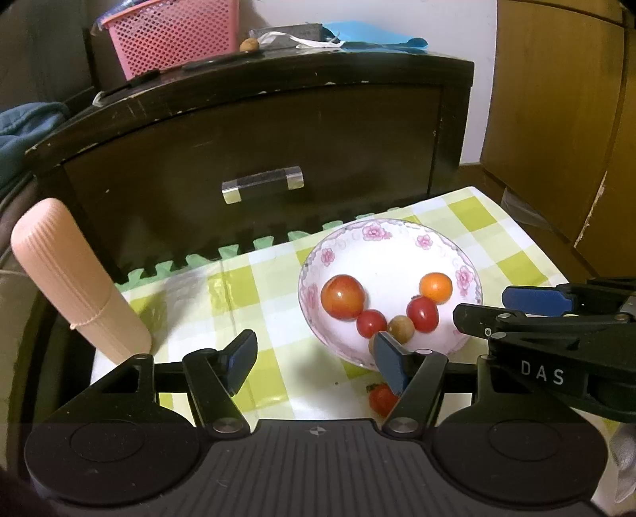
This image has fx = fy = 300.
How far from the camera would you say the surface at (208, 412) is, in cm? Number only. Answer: 6.5
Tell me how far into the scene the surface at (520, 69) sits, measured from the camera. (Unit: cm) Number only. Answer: 53.2
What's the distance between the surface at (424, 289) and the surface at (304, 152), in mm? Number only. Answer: 194
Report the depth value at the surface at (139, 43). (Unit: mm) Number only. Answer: 318
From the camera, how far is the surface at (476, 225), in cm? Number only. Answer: 36.3
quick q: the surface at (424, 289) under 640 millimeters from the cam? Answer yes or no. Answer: Yes.
